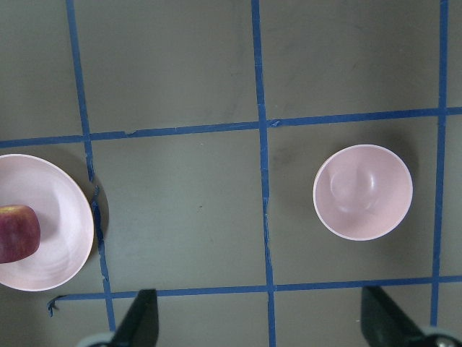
To center the bowl at column 363, row 183 on the tool axis, the gripper moves 16.0cm to the right and 1.5cm up.
The approach depth from the fingertips to the bowl at column 363, row 183 is about 29.2cm.
Distance from the fingertips to the apple: 38.1cm.
